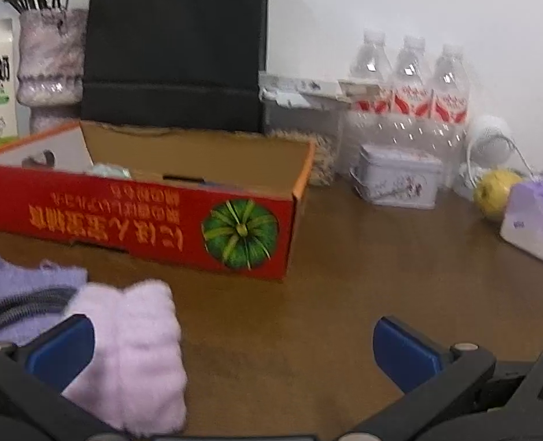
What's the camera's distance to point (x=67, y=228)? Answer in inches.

13.7 inches.

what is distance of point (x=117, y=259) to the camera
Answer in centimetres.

34.1 centimetres.

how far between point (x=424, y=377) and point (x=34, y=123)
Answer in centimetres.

64.6 centimetres.

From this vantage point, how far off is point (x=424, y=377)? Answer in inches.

3.9 inches.

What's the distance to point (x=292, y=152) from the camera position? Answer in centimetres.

52.1 centimetres.

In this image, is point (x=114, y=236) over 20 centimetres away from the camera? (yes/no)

Yes.

